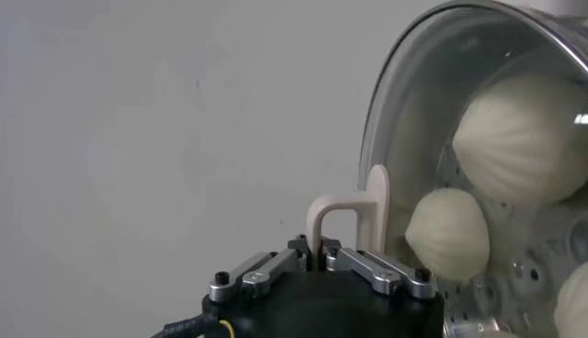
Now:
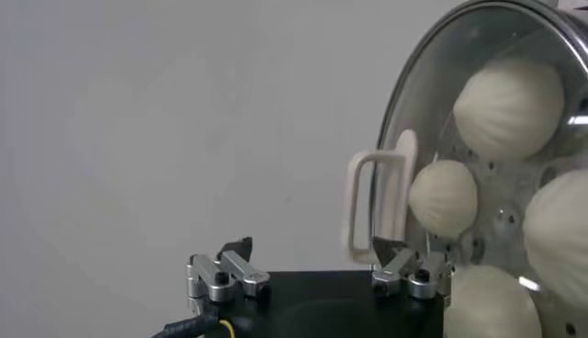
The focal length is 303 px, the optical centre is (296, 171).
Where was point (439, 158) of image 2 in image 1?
[440, 186]
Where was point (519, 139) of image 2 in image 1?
[538, 183]
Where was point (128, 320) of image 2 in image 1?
out of view
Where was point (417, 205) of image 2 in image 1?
[418, 244]
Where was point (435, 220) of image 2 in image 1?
[439, 263]
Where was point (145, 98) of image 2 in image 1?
[123, 124]
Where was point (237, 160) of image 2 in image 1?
[226, 181]
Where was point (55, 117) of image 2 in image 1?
[32, 150]
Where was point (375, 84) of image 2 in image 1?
[369, 88]
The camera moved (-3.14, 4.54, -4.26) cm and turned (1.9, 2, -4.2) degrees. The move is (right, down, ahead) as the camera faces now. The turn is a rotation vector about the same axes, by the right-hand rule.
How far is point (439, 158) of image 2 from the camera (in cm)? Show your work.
In image 1: (440, 186)
Lens distortion: small
Corrected for the turn = (440, 186) rotated by (-1.9, -2, 4.2) degrees = (426, 206)
Shift in y = 206 − 158 = 48 px
Pixels from centre = 206 − 171 = 35 px
Depth = (focal length × move down − pixels from centre × move ahead) / shift = (303 × 4.54 − 35 × (-4.26)) / 48 = (1375.62 − (-149.1)) / 48 = 1524.72 / 48 = 31.8 cm
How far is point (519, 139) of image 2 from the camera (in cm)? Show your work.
In image 1: (538, 183)
Lens distortion: small
Corrected for the turn = (538, 183) rotated by (-1.9, -2, 4.2) degrees = (520, 210)
Shift in y = 210 − 139 = 71 px
Pixels from centre = 210 − 171 = 39 px
Depth = (focal length × move down − pixels from centre × move ahead) / shift = (303 × 4.54 − 39 × (-4.26)) / 71 = (1375.62 − (-166.14)) / 71 = 1541.76 / 71 = 21.7 cm
